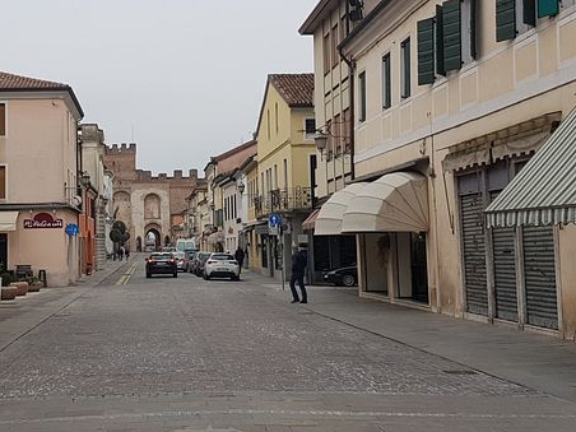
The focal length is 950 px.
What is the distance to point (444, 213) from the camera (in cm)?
2142

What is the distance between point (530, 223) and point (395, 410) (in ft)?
13.4

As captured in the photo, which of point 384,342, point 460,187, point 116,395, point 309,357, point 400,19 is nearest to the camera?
point 116,395

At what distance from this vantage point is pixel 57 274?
4158 centimetres

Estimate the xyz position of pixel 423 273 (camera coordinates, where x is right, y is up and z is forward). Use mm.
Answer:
(3559, -1514, 26244)

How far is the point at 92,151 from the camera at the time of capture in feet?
238

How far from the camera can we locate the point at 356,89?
2988 centimetres

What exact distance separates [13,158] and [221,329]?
1013 inches

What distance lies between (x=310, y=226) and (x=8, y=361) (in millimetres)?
16094

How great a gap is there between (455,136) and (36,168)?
83.8ft

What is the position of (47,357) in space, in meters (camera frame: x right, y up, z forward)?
(-3.63, -2.14, 14.16)

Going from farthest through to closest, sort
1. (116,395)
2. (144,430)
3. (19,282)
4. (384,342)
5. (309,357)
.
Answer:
(19,282) > (384,342) > (309,357) > (116,395) > (144,430)

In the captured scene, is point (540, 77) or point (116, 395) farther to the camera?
point (540, 77)

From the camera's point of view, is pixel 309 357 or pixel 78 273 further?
pixel 78 273

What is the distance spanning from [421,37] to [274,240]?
2944cm

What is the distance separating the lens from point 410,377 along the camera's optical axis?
12.0m

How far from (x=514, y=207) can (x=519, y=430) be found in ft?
16.2

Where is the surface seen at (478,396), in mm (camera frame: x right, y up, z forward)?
(1992, -1915, 10575)

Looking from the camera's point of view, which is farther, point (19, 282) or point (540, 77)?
point (19, 282)

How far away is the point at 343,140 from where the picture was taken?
32.3 m

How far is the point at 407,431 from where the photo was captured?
27.8 ft

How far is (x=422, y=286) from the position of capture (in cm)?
2645

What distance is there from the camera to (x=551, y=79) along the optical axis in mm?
16008
